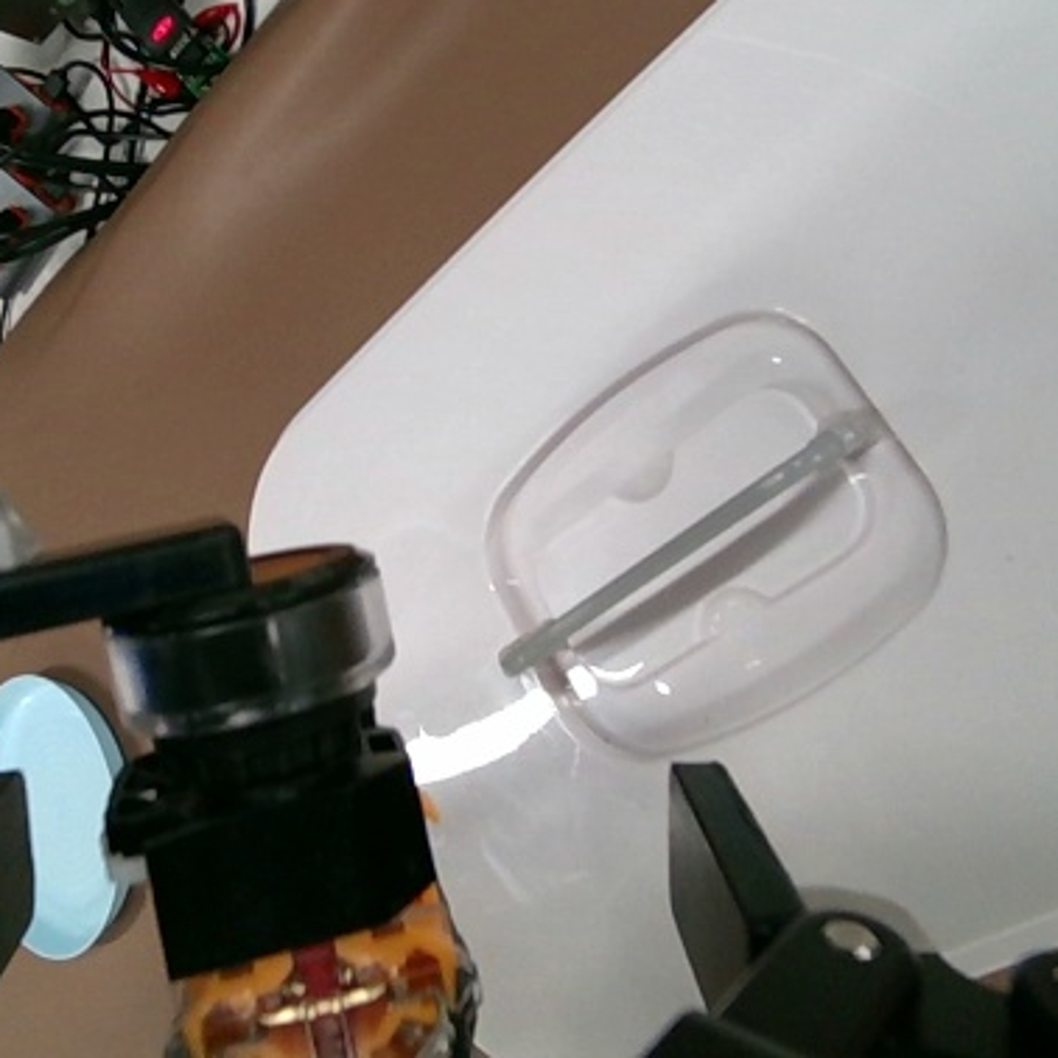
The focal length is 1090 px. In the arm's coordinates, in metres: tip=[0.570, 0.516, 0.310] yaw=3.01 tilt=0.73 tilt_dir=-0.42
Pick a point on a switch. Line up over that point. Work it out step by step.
Switch: pixel (272, 835)
Spot straight below the gripper: (349, 785)
Offset right in the image ≈ 0.006 m (as if seen from straight overhead; perspective puts the point's pixel left of the landing spot)
Offset up in the image ≈ -0.001 m
Image right, in the arm's axes = (cos(yaw), sin(yaw)) = (cos(3.01), sin(3.01)) = (-0.991, 0.131)
Image up, in the arm's axes = (-sin(yaw), cos(yaw)) = (-0.131, -0.991)
Move = offset right · image right + offset up · image up = 0.006 · (-0.991, 0.131) + (-0.001) · (-0.131, -0.991) = (-0.006, 0.002) m
Target = tip + move = (0.570, 0.516) + (-0.006, 0.002) = (0.564, 0.518) m
Length of the move = √((-0.006)² + 0.002²) = 0.006 m
Lined up before the move (within 0.02 m)? 0.006 < 0.02, so yes
